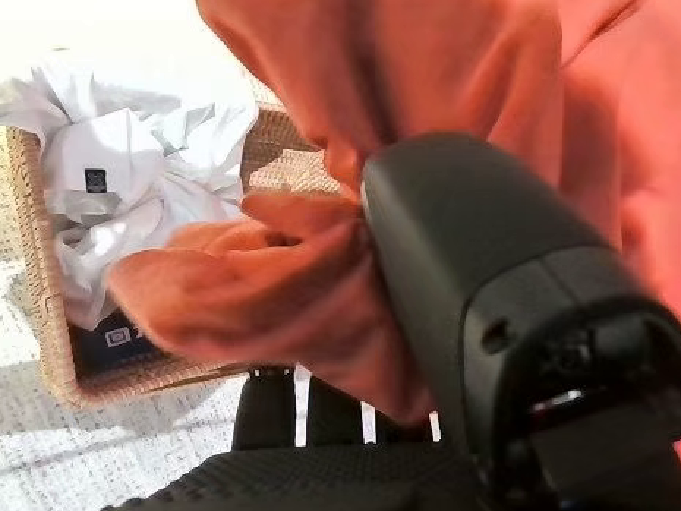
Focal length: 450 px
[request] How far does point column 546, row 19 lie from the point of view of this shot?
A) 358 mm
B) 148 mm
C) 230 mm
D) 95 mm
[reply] D)
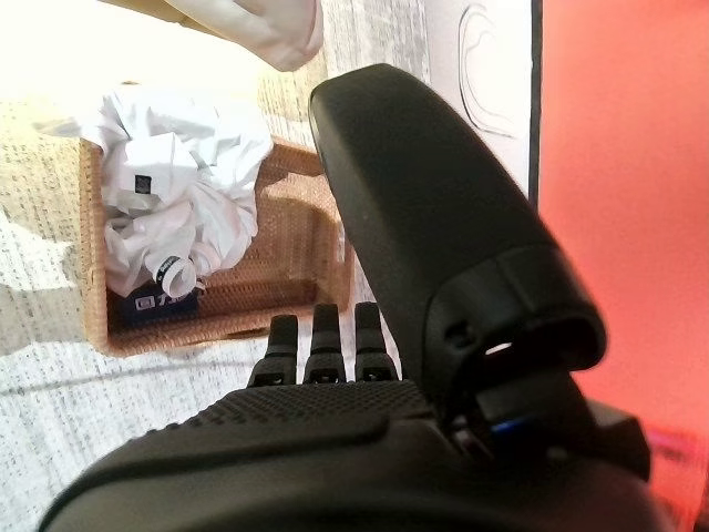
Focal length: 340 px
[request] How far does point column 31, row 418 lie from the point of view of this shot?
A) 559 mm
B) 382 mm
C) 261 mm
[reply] A)
